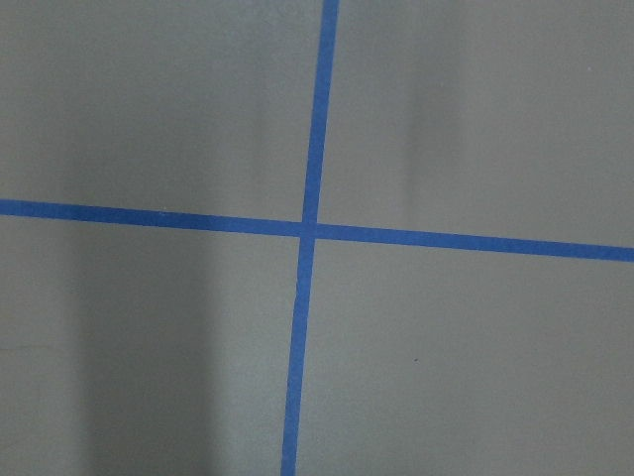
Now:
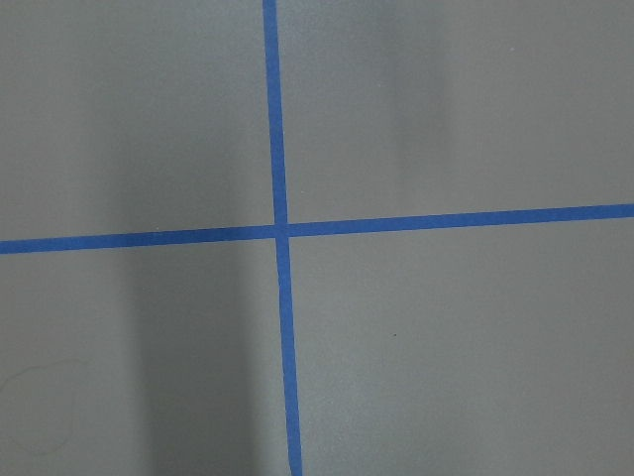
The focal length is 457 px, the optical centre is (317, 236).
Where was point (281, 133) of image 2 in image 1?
[323, 119]
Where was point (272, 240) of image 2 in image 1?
[296, 239]
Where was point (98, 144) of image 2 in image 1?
[106, 100]
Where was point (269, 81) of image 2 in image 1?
[318, 58]
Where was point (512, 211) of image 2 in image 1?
[557, 241]
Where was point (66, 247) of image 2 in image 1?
[54, 216]
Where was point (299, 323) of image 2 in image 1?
[313, 334]
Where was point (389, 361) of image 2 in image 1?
[405, 385]
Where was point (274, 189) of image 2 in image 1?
[306, 182]
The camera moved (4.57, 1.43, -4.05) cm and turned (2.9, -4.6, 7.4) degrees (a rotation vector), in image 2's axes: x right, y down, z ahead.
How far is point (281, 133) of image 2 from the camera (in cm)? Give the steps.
Match in image 1: (323, 119)
Lens distortion: small
Without the rotation = (323, 119) rotated by (-2.9, 4.6, -7.4) degrees = (346, 141)
Disparity in x = 346 - 281 = 65 px
Pixels from centre = 346 - 317 = 29 px
Depth = (focal length * move right - pixels from centre * move ahead) / disparity = (457 * 4.57 - 29 * (-4.05)) / 65 = (2088.49 - (-117.45)) / 65 = 2205.94 / 65 = 33.9 cm
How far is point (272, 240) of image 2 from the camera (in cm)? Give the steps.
Match in image 1: (296, 239)
Lens distortion: small
Without the rotation = (296, 239) rotated by (-2.9, 4.6, -7.4) degrees = (335, 262)
Disparity in x = 335 - 272 = 63 px
Pixels from centre = 335 - 317 = 18 px
Depth = (focal length * move right - pixels from centre * move ahead) / disparity = (457 * 4.57 - 18 * (-4.05)) / 63 = (2088.49 - (-72.9)) / 63 = 2161.39 / 63 = 34.3 cm
